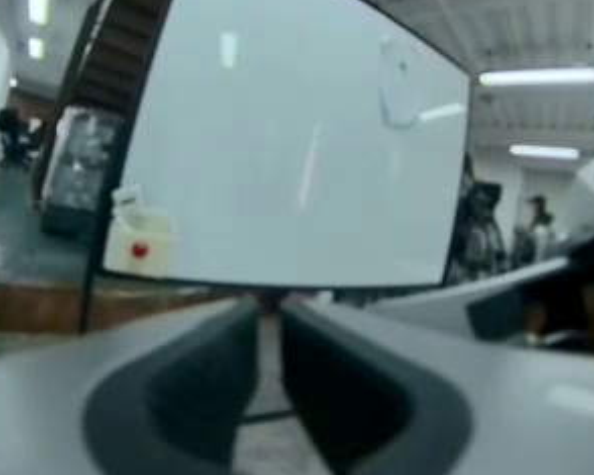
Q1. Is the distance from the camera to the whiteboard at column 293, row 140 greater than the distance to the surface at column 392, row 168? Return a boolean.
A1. false

